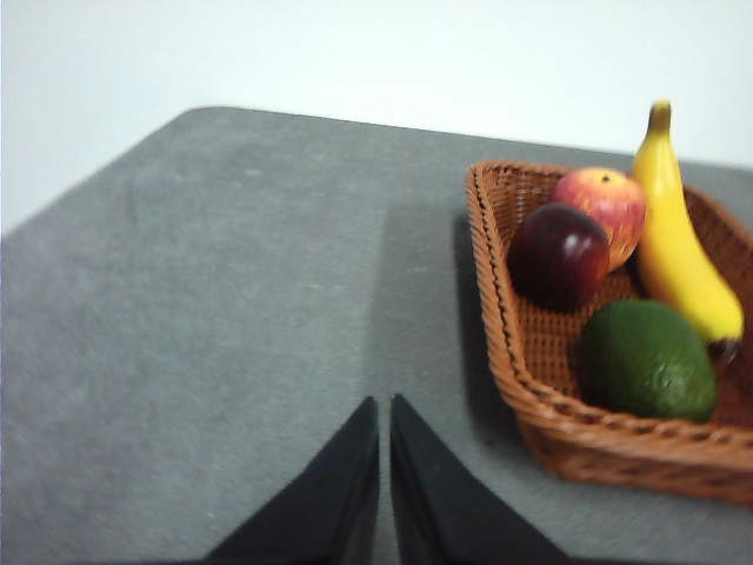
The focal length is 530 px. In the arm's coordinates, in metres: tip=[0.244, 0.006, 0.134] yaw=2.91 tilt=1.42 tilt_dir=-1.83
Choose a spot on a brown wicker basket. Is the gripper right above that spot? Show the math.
Brown wicker basket: at (581, 441)
Where the gripper would land: below the picture
Error right in the picture ≈ 0.082 m
Error up in the picture ≈ 0.056 m
Picture right, in the arm's axes = (cos(yaw), sin(yaw)) = (cos(2.91), sin(2.91)) = (-0.973, 0.230)
Picture up, in the arm's axes = (-sin(yaw), cos(yaw)) = (-0.230, -0.973)
Move = error right · picture right + error up · picture up = 0.082 · (-0.973, 0.230) + 0.056 · (-0.230, -0.973) = (-0.093, -0.036) m
Target = tip + move = (0.244, 0.006) + (-0.093, -0.036) = (0.151, -0.030) m
Length of the move = √((-0.093)² + (-0.036)²) = 0.100 m
Lined up (within 0.02 m)? 0.100 ≥ 0.02, so no
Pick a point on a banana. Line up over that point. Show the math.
Banana: at (678, 273)
Where the gripper would land: below the picture
Error right in the picture ≈ 0.198 m
Error up in the picture ≈ 0.212 m
Picture right, in the arm's axes = (cos(yaw), sin(yaw)) = (cos(2.91), sin(2.91)) = (-0.973, 0.230)
Picture up, in the arm's axes = (-sin(yaw), cos(yaw)) = (-0.230, -0.973)
Move = error right · picture right + error up · picture up = 0.198 · (-0.973, 0.230) + 0.212 · (-0.230, -0.973) = (-0.241, -0.161) m
Target = tip + move = (0.244, 0.006) + (-0.241, -0.161) = (0.003, -0.155) m
Length of the move = √((-0.241)² + (-0.161)²) = 0.290 m
Lined up to begin with (within 0.02 m)? 0.290 ≥ 0.02, so no
